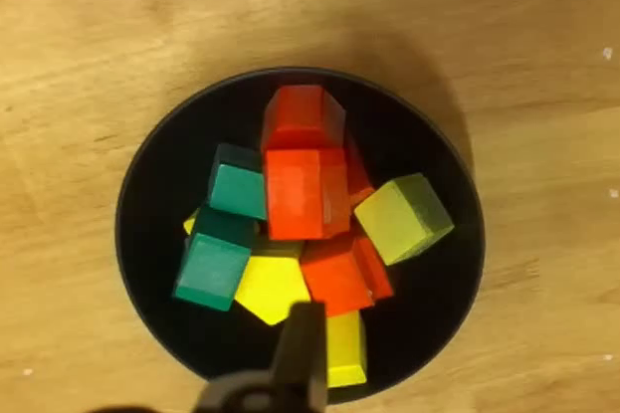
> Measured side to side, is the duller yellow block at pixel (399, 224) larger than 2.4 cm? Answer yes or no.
yes
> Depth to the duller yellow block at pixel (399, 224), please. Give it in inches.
14.1 in
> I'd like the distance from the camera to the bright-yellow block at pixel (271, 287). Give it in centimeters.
36.6 cm
